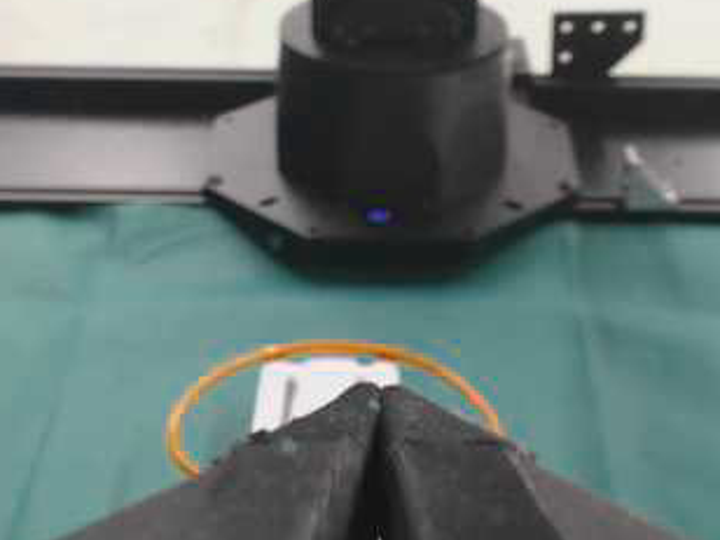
The spot at (686, 424) has a depth from the camera of 62 cm.
The distance from the camera to the spot at (354, 66) comes out to 71 cm.
The range offset of the spot at (716, 54) beyond the spot at (349, 272) is 200 cm.
The spot at (244, 267) lies at roughly 72 cm from the camera.
Relative to the spot at (559, 386), the spot at (199, 80) is further back by 24 cm.
The spot at (199, 80) and the spot at (559, 386) sit about 34 cm from each other.
distance from the spot at (716, 54) to the spot at (349, 272) is roughly 214 cm
